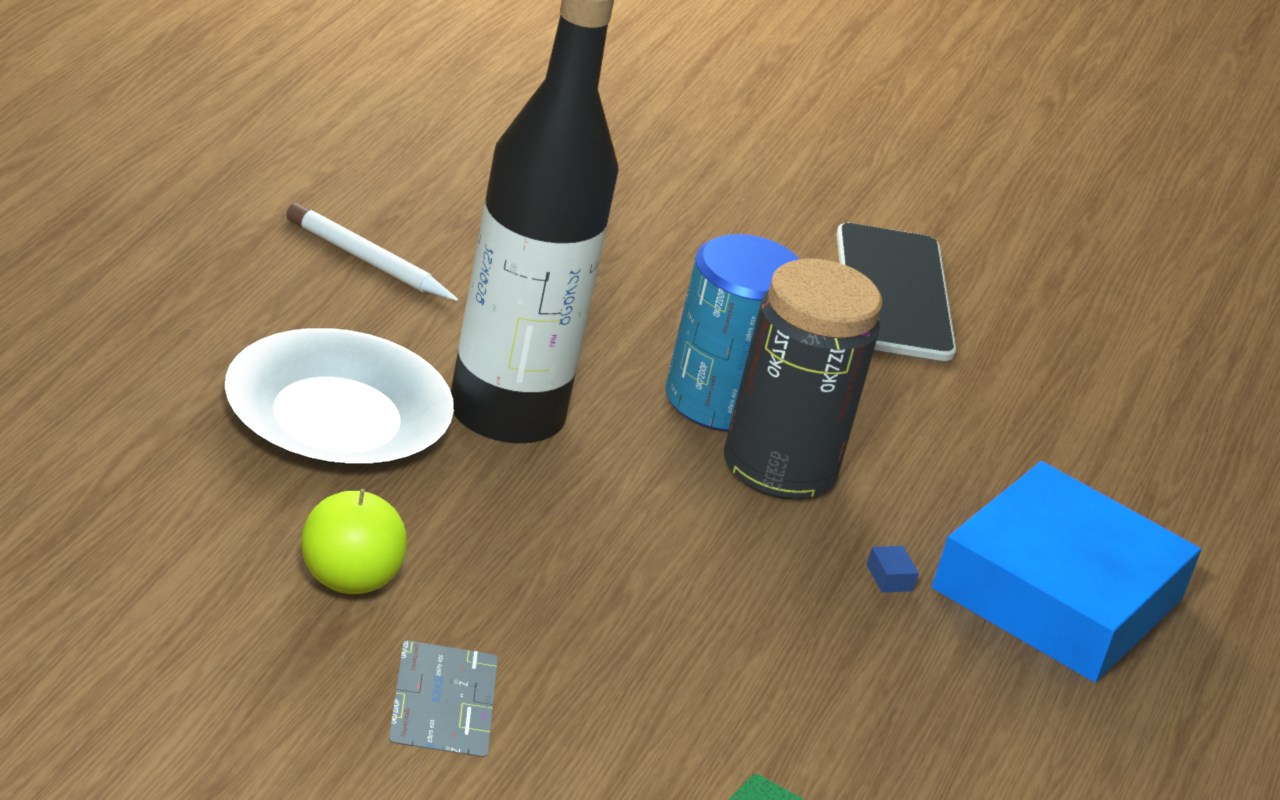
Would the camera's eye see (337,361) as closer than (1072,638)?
No

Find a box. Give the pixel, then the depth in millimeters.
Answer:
[1066, 570], 1675 millimeters

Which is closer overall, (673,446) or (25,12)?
(673,446)

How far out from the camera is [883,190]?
2.104 meters

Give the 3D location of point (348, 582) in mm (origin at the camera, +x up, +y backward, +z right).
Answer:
(-103, -1571, -165)

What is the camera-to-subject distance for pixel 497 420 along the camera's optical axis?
5.703 feet

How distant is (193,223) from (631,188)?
0.334 m

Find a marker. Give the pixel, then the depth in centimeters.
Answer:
[366, 250], 187.9 centimeters

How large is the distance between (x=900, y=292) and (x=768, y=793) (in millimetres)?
583

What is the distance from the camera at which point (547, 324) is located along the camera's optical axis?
1698 millimetres

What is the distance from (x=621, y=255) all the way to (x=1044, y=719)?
0.507m

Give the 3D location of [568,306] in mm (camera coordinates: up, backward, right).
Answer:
(57, -1697, -44)

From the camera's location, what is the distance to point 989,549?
1678 millimetres

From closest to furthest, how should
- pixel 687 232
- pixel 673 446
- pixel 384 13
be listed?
1. pixel 673 446
2. pixel 687 232
3. pixel 384 13

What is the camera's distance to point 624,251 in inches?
77.22

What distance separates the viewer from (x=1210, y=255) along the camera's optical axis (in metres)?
2.116

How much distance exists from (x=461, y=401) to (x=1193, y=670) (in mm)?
481

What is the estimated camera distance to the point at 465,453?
172.9cm

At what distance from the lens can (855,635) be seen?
5.424ft
